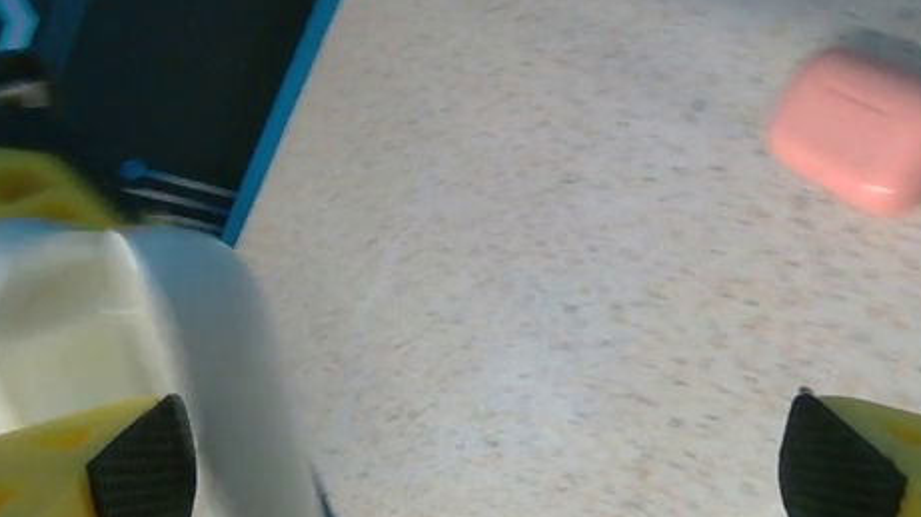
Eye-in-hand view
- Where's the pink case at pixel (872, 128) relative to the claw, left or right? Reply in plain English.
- From the hand's current position, the pink case at pixel (872, 128) is to the right.
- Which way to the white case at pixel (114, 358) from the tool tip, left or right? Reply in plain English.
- The lateral correction needed for the white case at pixel (114, 358) is to the left.
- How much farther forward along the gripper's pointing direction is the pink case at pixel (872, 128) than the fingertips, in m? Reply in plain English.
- In the gripper's forward direction, the gap from the tips to the pink case at pixel (872, 128) measures 0.149 meters.
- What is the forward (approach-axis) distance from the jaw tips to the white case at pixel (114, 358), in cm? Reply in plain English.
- To be level with the white case at pixel (114, 358), the gripper must still advance 1.4 centimeters.
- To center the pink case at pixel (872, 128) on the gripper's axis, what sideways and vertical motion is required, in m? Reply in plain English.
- To line the gripper up with the pink case at pixel (872, 128) in its own frame, it should move 0.120 meters right and 0.029 meters down.
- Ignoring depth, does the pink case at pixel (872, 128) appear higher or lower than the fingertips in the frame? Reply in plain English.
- The pink case at pixel (872, 128) is higher in the frame.
